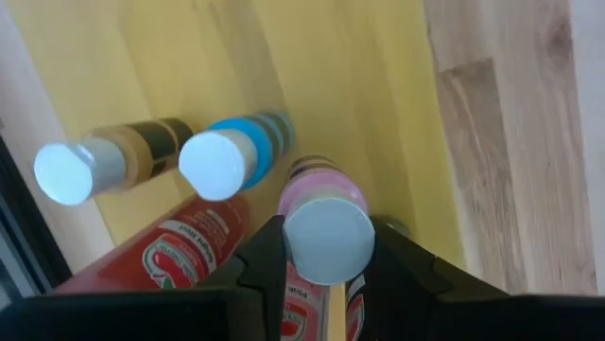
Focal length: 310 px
Is point [18, 115] further back in the scene than point [285, 313]?

yes

In terms of distance from the camera, does the blue bottle @ [227, 155] exceed the pink paint bottle @ [319, 197]?

yes

the depth at point [282, 257], in centimeters?

approx. 7.3 centimeters

Depth check: which is nearer the camera, point [275, 152] or point [479, 214]?

point [275, 152]

